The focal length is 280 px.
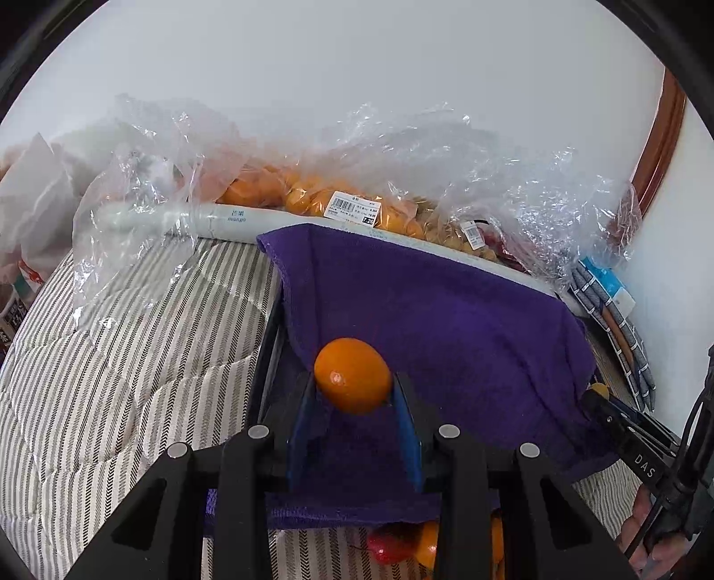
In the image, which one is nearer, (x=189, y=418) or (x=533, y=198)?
(x=189, y=418)

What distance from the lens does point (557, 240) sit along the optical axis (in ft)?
0.952

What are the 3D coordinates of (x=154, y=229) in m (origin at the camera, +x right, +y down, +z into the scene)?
(-0.162, -0.065, 0.174)

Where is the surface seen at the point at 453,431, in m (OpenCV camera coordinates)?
(0.031, 0.037, 0.074)

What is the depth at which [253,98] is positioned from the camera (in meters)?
0.254

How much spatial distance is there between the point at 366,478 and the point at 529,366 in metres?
0.182

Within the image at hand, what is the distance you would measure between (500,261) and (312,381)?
0.318 meters

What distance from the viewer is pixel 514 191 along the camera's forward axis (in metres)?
0.313

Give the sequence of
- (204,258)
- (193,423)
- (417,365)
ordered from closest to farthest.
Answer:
(193,423), (417,365), (204,258)

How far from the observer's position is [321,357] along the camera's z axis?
116 millimetres

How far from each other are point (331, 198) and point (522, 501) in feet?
1.020

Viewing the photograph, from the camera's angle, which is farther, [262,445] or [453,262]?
[453,262]

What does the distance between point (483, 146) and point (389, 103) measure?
142 mm

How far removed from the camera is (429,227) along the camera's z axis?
313 mm

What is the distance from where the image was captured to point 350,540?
0.105 m

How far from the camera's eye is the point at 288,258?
0.608 feet

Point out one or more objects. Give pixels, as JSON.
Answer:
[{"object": "white wall", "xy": [357, 67]}]

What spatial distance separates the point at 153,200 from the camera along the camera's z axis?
0.162 metres
